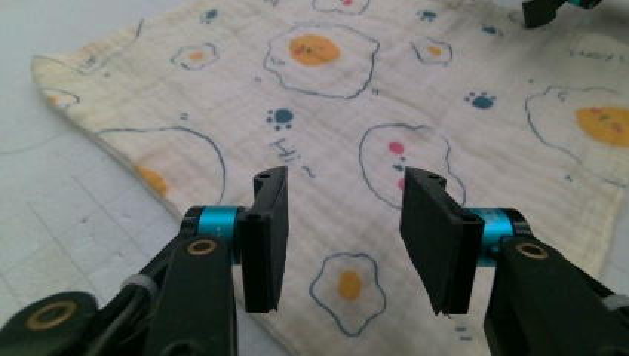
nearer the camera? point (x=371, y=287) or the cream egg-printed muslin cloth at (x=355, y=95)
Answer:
Point (x=371, y=287)
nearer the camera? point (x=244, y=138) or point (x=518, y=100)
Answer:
Point (x=244, y=138)
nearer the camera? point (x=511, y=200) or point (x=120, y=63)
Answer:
Point (x=511, y=200)
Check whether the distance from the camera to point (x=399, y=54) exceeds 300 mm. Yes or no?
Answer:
No
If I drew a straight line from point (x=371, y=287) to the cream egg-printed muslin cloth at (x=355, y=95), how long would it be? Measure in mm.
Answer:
112 mm
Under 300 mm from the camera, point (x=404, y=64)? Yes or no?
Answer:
Yes
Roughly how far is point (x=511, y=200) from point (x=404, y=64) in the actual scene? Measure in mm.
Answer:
110 mm
